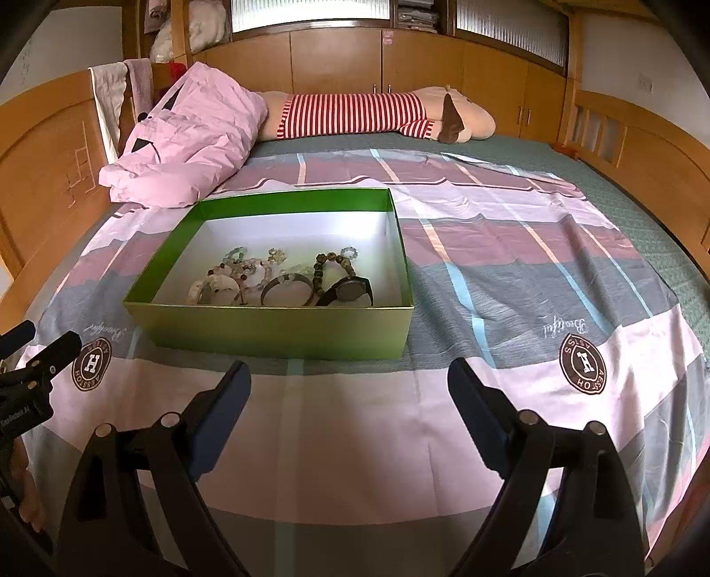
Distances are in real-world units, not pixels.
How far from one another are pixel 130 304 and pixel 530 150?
1346mm

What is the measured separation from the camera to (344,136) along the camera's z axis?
2.762 feet

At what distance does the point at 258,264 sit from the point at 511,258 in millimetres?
351

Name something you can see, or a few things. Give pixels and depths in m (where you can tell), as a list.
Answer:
- black watch (349, 291): 0.282 m
- dark bangle (286, 289)

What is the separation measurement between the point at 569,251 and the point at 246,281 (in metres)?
0.51

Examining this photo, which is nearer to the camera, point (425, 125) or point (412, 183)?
point (412, 183)

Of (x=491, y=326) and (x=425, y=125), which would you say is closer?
(x=491, y=326)

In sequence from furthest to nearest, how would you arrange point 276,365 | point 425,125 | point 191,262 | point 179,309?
1. point 425,125
2. point 191,262
3. point 276,365
4. point 179,309

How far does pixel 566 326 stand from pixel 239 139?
78.0cm

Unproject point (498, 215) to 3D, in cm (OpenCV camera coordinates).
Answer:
(26.8, -13.4, 43.1)

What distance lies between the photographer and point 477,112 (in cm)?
78.4

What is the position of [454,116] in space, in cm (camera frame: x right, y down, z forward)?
(36.1, -60.2, 76.2)

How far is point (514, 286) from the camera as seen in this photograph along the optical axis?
0.30 m

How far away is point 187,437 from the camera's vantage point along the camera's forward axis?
0.06 metres

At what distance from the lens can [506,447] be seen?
0.195 ft

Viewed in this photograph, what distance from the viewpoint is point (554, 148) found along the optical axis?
1.00 meters

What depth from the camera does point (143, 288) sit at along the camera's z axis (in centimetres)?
23.1

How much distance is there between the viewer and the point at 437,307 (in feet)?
0.88
